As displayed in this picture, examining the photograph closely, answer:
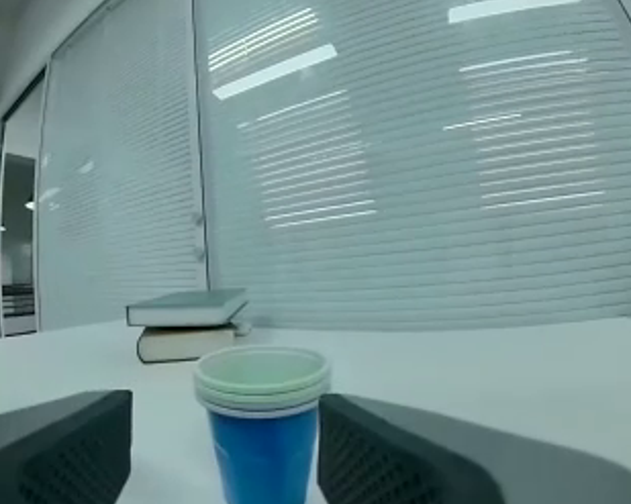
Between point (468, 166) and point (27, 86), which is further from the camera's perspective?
point (27, 86)

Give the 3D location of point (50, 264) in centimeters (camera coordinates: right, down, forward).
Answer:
(-116.9, 6.7, 104.4)

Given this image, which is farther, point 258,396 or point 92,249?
point 92,249

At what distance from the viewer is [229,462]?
0.14 m

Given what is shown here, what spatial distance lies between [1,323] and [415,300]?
2.48 meters

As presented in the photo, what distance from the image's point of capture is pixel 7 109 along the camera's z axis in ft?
4.36

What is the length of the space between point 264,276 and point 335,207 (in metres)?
0.23

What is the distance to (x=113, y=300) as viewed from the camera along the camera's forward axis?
891 mm

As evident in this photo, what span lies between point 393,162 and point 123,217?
82.8 centimetres

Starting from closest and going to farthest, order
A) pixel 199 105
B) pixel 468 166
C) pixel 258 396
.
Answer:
pixel 258 396
pixel 468 166
pixel 199 105

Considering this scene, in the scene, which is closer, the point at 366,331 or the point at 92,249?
the point at 366,331

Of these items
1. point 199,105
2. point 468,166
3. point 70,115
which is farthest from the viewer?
point 70,115

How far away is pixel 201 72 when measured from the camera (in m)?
0.79

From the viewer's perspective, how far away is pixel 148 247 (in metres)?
0.84

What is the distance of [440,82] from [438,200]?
0.794 feet

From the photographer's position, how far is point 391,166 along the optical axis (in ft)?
2.07

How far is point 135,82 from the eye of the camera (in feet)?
2.88

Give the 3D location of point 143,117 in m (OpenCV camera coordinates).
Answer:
(-0.546, -0.456, 0.857)

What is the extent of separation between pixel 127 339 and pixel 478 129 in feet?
2.71

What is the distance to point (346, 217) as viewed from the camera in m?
0.66

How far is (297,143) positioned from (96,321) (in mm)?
930

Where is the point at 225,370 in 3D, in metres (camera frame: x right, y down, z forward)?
(-0.050, 0.071, 0.170)

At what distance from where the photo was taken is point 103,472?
0.201 ft
